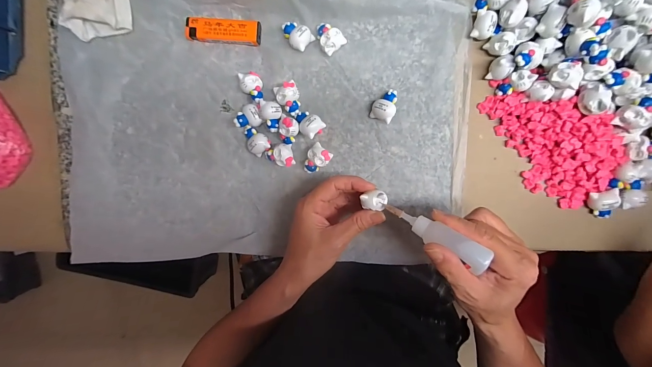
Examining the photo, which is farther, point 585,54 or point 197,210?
point 197,210

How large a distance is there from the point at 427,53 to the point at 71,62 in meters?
0.409

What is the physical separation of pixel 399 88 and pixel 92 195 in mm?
389

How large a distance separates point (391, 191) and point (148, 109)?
30.2 centimetres

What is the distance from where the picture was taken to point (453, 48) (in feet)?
0.979

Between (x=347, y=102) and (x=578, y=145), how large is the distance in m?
0.244

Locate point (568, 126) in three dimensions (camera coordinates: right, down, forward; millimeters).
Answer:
(247, -58, 281)

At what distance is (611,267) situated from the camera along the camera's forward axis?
0.439 meters

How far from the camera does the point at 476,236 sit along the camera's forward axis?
22.2 cm

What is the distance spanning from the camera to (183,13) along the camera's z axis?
309mm

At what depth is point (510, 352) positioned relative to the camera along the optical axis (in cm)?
26.7

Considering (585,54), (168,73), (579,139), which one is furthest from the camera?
(168,73)

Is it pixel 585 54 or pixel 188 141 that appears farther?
pixel 188 141

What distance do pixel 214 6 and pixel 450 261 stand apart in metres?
0.350

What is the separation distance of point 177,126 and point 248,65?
110mm

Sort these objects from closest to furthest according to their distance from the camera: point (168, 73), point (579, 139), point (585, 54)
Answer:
point (585, 54)
point (579, 139)
point (168, 73)

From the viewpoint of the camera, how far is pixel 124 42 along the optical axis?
12.46 inches

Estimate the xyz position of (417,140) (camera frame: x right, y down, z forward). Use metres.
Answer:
(0.104, -0.049, 0.316)

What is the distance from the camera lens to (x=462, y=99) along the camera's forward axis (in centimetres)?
30.7

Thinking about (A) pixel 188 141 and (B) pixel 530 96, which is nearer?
(B) pixel 530 96

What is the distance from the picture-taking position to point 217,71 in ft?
1.031

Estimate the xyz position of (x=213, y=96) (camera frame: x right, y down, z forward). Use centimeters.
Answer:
(-13.0, -10.1, 31.9)

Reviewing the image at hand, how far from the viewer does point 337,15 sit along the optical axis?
0.298 m
